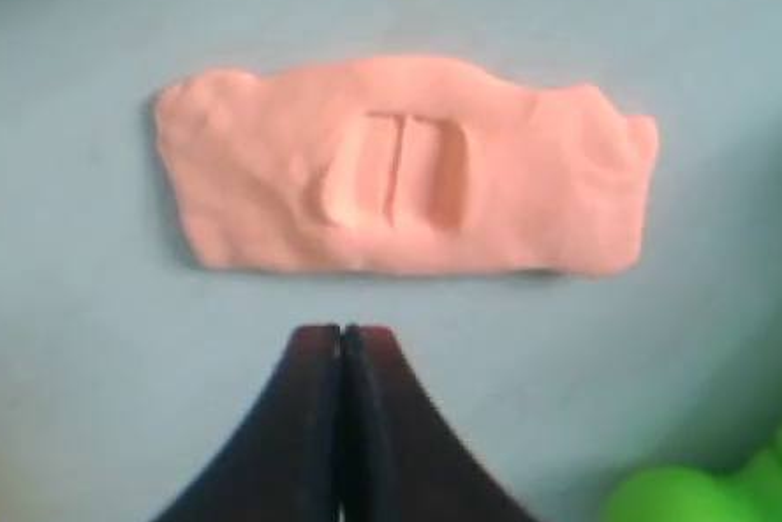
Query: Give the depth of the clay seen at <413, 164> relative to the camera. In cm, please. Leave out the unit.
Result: 16.0
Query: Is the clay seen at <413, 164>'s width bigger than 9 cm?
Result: No.
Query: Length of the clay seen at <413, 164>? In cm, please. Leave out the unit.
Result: 9.2
